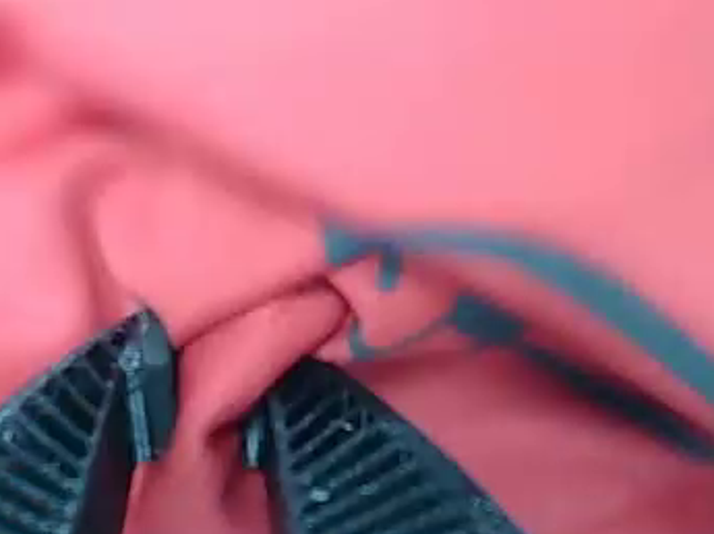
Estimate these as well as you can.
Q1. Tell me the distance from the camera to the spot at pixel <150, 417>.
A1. Relative to the camera, the spot at pixel <150, 417> sits at a depth of 116 mm.

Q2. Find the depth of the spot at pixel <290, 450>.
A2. Along the camera's viewing axis, the spot at pixel <290, 450> is 103 mm out.

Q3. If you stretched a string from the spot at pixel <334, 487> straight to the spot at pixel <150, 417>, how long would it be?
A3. The segment joining the spot at pixel <334, 487> and the spot at pixel <150, 417> has a length of 30 mm.

